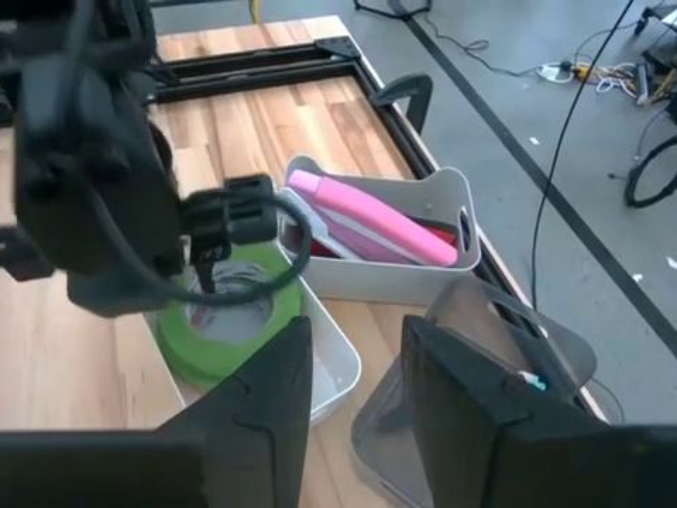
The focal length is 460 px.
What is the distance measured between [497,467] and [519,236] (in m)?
1.754

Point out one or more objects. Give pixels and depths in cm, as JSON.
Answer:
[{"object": "pink stapler", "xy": [378, 225], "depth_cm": 42.7}]

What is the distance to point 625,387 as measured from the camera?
1.377 m

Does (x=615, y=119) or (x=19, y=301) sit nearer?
(x=19, y=301)

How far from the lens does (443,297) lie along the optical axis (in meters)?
0.429

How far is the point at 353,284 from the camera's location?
1.506 feet

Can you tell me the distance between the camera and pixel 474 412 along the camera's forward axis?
0.227ft

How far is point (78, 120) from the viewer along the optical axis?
0.532 ft

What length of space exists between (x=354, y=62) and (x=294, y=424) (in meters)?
0.730

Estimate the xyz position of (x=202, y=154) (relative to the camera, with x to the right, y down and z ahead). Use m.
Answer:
(-0.181, -0.132, 0.599)

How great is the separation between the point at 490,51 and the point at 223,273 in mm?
2463

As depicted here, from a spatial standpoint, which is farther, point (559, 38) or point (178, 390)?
point (559, 38)

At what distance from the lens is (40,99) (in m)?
0.163

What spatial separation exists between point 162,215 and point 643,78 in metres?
2.733

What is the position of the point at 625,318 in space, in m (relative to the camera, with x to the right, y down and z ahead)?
(0.937, 0.210, 1.522)

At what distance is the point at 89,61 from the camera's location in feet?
0.619

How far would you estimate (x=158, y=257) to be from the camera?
22.8 cm

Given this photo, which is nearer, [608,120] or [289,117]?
[289,117]
